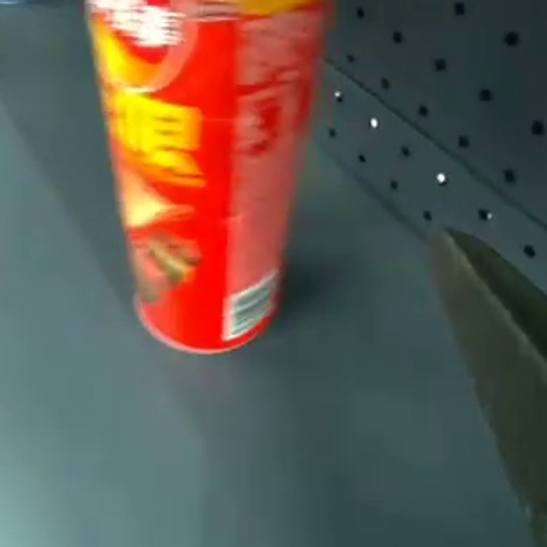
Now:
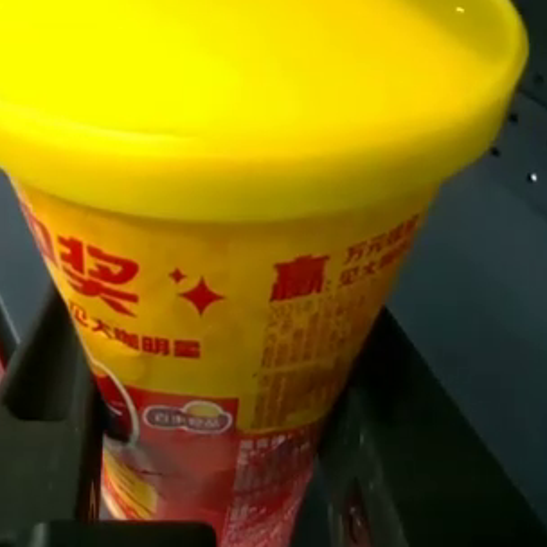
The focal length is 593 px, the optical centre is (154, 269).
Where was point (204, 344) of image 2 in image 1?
moved
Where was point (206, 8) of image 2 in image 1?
out of view
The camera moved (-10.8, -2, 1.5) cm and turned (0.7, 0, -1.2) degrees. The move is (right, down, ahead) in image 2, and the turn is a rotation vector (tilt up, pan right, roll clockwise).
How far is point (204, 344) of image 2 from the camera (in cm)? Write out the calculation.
Same point in image 1: it moved, so can't triangulate
Estimated depth ~ 7.0 cm
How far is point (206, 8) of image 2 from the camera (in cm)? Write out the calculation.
Same point in image 1: out of view, so can't triangulate
Estimated depth ~ 6.3 cm
